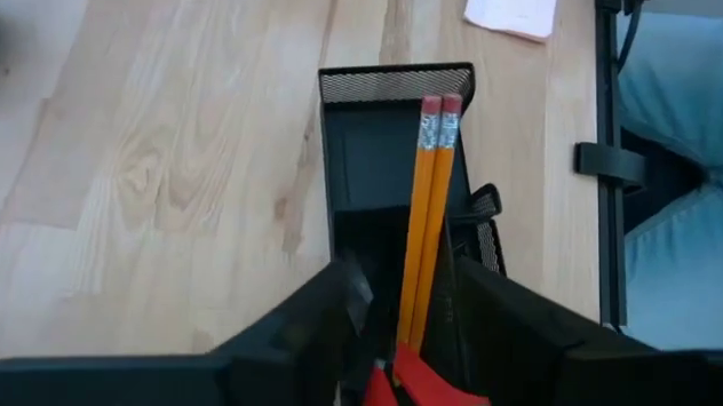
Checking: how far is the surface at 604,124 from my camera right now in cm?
29.4 centimetres

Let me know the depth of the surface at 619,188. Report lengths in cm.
28.0 centimetres

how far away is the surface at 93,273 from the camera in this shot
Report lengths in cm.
23.4 centimetres

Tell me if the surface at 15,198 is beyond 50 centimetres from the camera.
no

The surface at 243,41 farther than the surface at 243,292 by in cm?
4.8 centimetres

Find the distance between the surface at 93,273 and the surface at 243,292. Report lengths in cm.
9.5 centimetres

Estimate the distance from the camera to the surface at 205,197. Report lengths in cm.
25.3 centimetres

